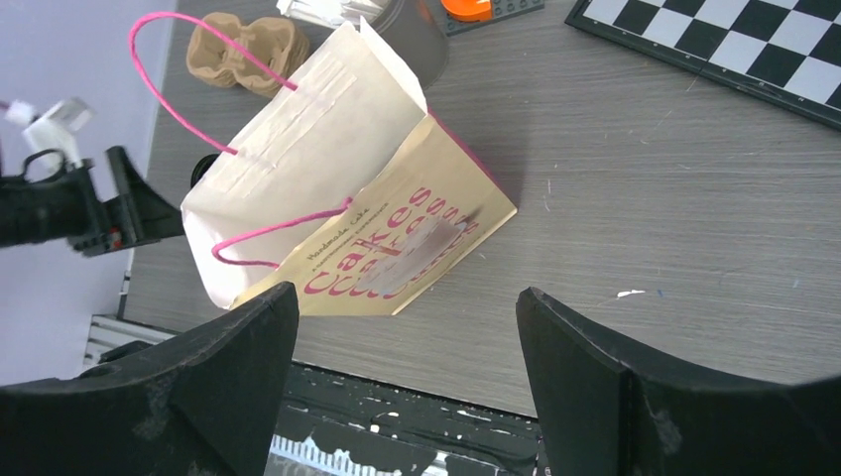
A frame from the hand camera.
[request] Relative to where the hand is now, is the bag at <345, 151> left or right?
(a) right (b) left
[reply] (b) left
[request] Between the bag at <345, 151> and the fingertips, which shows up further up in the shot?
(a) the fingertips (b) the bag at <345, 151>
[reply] (b) the bag at <345, 151>
